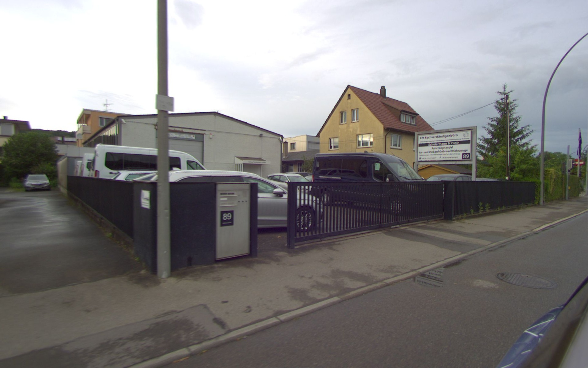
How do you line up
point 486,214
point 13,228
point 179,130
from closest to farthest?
point 13,228 < point 486,214 < point 179,130

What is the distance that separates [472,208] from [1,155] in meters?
45.6

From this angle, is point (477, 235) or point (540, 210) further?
point (540, 210)

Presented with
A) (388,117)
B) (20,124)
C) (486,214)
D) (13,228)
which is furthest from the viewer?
(20,124)

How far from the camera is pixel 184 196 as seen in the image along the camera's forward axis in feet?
15.2

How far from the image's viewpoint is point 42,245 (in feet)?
19.2

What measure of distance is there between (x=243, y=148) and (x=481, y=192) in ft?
68.8

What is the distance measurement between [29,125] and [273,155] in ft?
133

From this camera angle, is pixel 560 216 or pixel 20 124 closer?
pixel 560 216

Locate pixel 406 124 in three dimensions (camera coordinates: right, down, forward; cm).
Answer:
(1254, -578, 3285)

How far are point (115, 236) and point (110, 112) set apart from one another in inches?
1804

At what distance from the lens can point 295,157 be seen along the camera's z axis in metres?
39.4

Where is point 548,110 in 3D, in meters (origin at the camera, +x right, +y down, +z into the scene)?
(15.37, -3.98, 18.06)

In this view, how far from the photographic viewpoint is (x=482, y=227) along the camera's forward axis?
951 centimetres

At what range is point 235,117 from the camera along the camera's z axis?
93.5ft

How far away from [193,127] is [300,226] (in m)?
20.7

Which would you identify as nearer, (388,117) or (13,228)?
(13,228)

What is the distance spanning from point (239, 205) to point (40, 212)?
1084cm

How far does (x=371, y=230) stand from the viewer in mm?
8126

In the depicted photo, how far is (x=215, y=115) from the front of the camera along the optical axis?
2708 centimetres

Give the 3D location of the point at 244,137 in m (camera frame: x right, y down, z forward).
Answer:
(-4.32, -3.95, 29.01)

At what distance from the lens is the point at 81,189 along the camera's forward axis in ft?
55.0

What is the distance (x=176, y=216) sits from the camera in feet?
15.1
